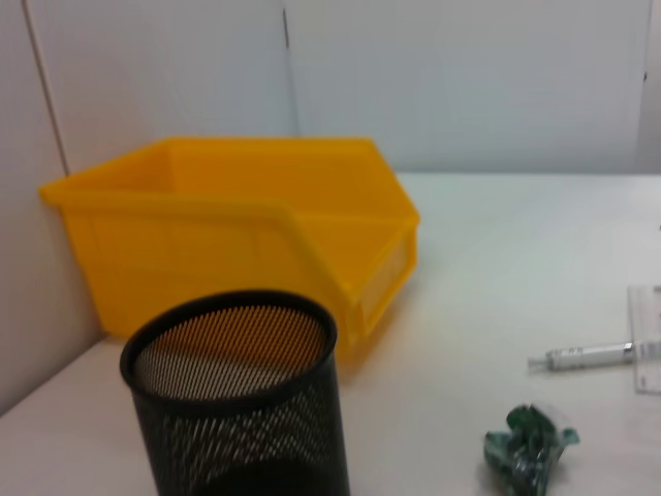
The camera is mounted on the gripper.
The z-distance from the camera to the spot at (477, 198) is 0.67 m.
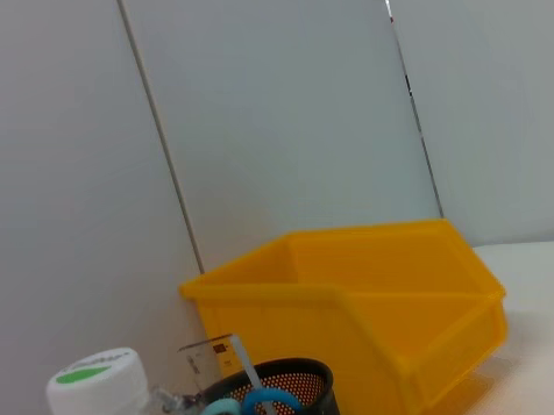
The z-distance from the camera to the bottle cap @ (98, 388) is 0.24 m.
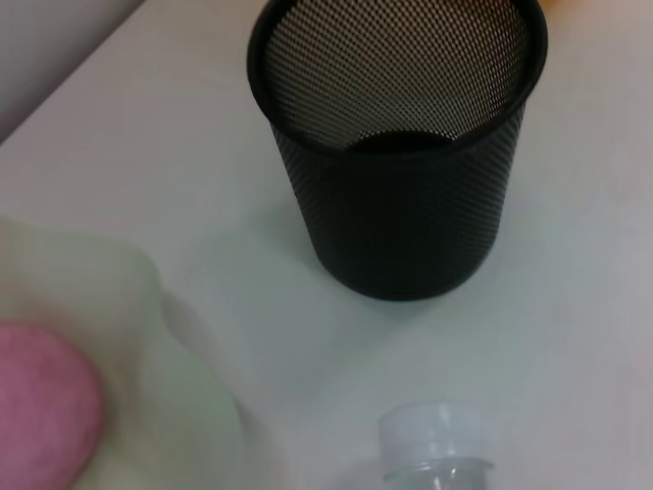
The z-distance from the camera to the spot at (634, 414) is 0.22 m.
